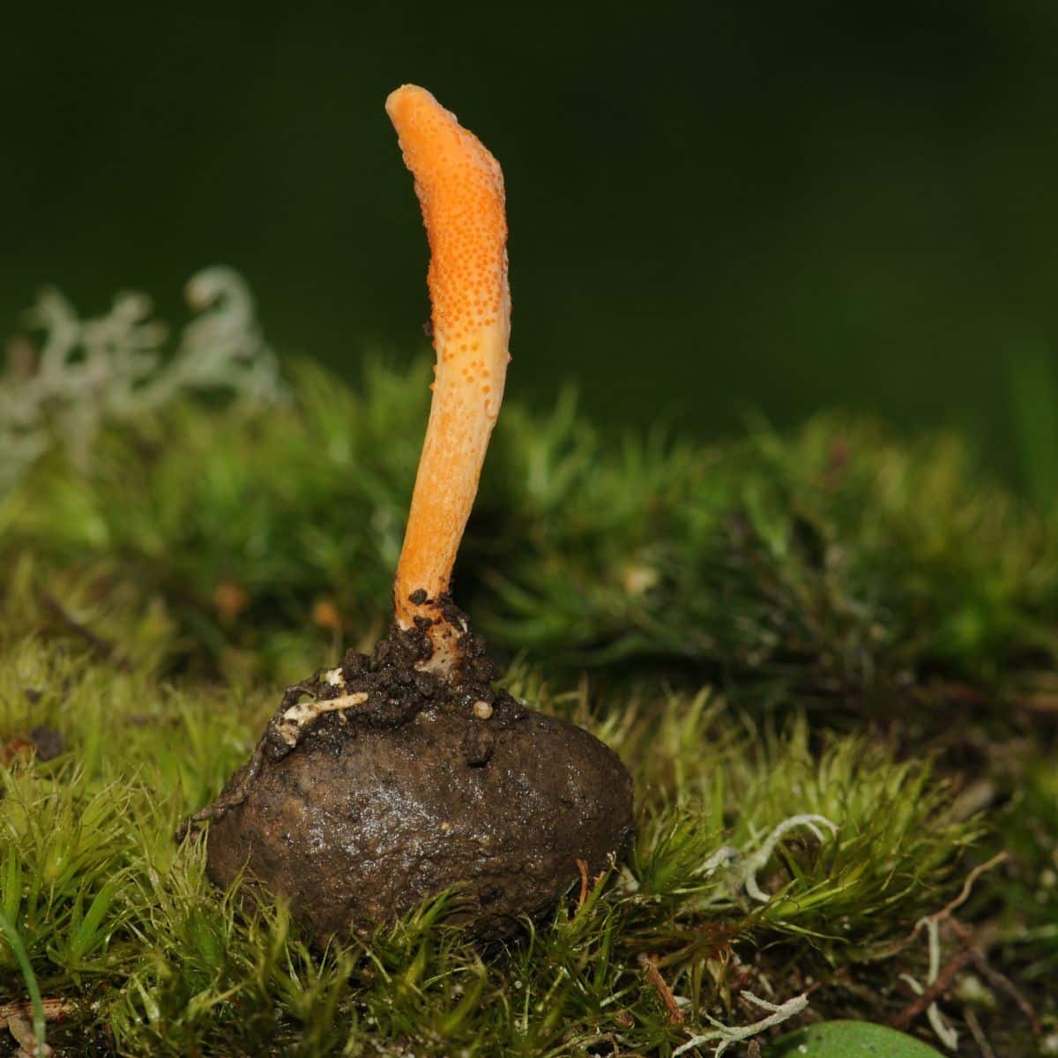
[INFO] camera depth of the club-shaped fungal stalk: 4 inches
